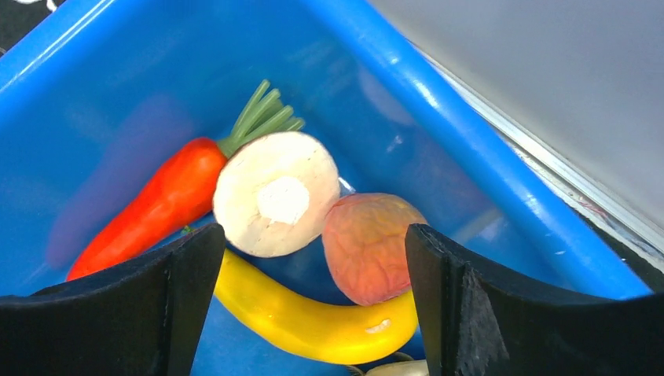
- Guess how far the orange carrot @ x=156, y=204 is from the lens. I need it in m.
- roughly 0.204 meters
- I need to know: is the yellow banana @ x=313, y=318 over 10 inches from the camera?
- no
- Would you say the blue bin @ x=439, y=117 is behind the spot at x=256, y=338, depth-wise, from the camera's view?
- no
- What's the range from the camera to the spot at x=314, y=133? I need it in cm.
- roughly 23.2 centimeters
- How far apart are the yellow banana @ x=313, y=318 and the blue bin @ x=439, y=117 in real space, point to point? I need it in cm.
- roughly 13.8 centimeters
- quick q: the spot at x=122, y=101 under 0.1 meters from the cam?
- no
